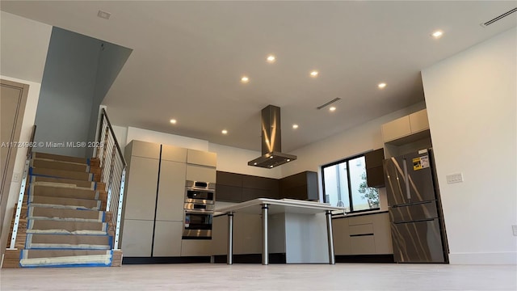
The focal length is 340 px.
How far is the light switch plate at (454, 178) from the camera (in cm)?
409.4
